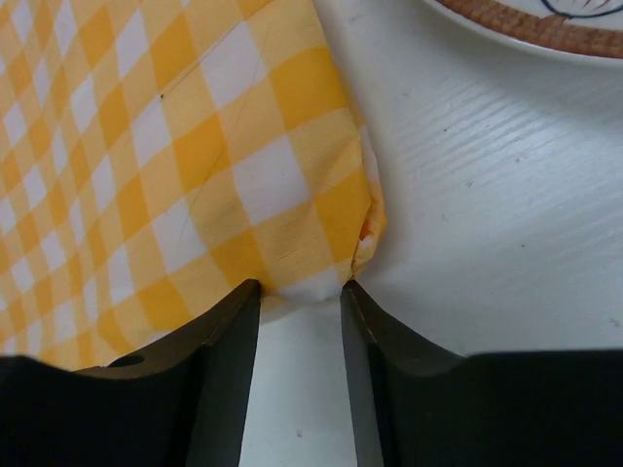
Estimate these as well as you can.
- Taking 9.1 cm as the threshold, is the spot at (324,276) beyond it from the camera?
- Yes
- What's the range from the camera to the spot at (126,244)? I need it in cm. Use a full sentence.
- The camera sees the spot at (126,244) at a depth of 21.2 cm.
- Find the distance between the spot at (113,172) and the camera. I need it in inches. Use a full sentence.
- The spot at (113,172) has a depth from the camera of 8.6 in.
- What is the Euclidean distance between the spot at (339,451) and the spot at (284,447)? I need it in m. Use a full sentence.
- The real-world distance between the spot at (339,451) and the spot at (284,447) is approximately 0.032 m.
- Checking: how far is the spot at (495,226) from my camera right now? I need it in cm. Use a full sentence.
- The distance from the camera to the spot at (495,226) is 14.0 cm.
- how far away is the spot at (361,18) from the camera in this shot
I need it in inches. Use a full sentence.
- In this image, the depth of the spot at (361,18) is roughly 6.1 in.
